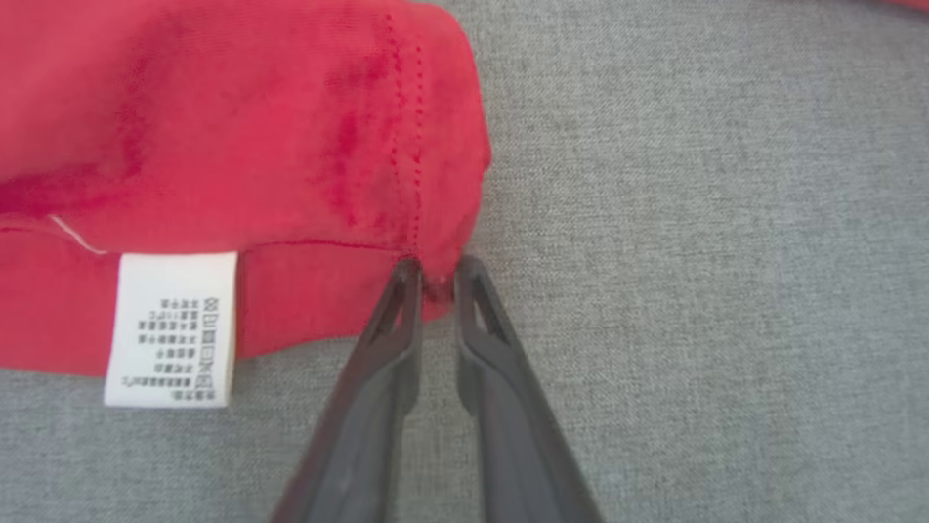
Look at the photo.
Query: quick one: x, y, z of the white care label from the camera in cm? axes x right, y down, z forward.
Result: (-6.1, 1.5, 10.1)
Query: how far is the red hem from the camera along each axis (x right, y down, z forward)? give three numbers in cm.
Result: (-0.7, -2.0, 10.1)
